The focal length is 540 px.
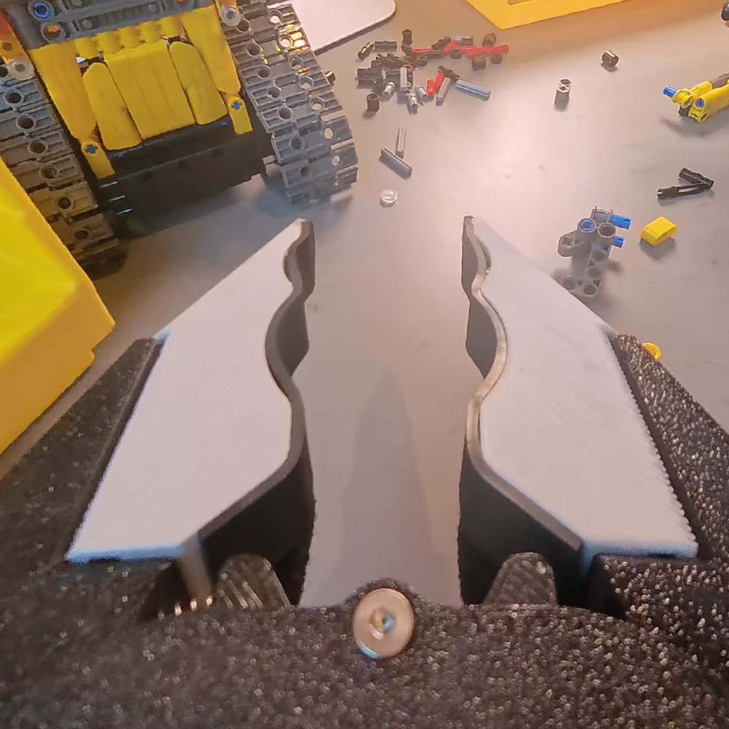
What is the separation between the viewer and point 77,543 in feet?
0.227

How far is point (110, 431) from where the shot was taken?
8.2cm

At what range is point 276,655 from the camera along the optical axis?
2.18 inches

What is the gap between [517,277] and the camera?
10.6 centimetres

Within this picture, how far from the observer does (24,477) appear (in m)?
0.077

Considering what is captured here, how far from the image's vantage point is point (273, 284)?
107 mm

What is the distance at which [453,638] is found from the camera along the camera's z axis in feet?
0.182

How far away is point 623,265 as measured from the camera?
9.04 inches

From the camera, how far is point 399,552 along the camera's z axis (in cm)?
18.1
